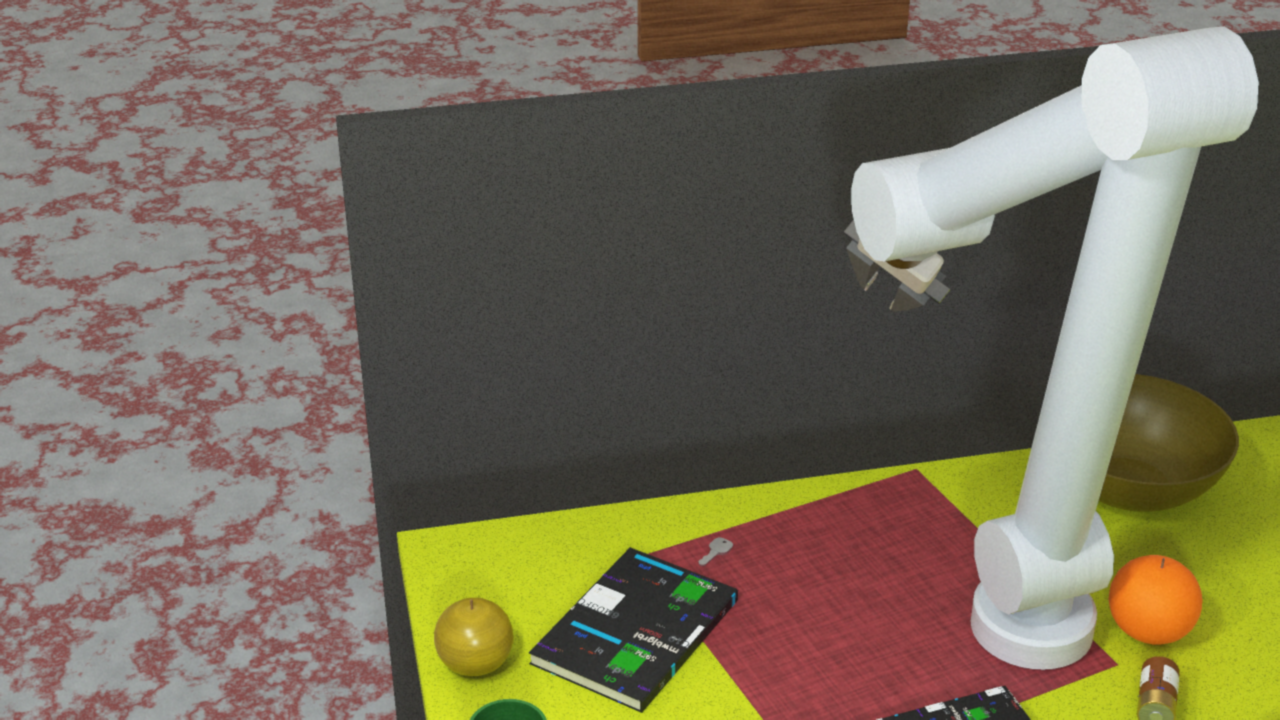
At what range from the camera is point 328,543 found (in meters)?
3.23

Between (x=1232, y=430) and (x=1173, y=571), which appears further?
(x=1232, y=430)

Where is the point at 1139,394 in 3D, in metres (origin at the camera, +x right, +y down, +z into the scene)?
(0.534, 0.037, 1.935)

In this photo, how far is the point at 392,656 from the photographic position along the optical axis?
2276 mm

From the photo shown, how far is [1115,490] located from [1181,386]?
7.40 inches

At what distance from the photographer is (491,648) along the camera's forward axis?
161.6 centimetres

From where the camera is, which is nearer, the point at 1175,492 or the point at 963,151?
the point at 963,151

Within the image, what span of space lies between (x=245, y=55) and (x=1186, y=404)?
361.7cm

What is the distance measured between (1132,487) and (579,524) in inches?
21.66

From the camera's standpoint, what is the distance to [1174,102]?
1288 mm

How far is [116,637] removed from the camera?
119.09 inches

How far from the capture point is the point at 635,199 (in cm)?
199.2

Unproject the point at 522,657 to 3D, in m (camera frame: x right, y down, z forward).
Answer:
(-0.109, 0.275, 1.672)

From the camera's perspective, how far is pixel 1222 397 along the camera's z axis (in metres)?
2.34

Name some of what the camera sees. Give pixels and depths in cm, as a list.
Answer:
- book [634, 629]: 168.2 cm

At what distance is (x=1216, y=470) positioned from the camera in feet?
6.07

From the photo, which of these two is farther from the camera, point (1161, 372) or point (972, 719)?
point (1161, 372)

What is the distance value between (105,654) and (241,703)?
271mm
